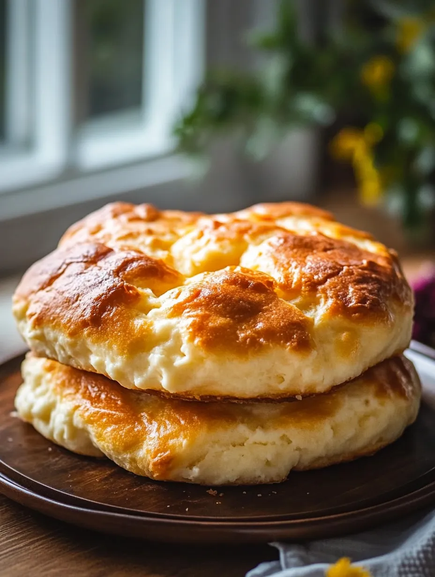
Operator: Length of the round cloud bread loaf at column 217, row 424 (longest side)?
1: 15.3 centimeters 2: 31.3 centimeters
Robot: 1
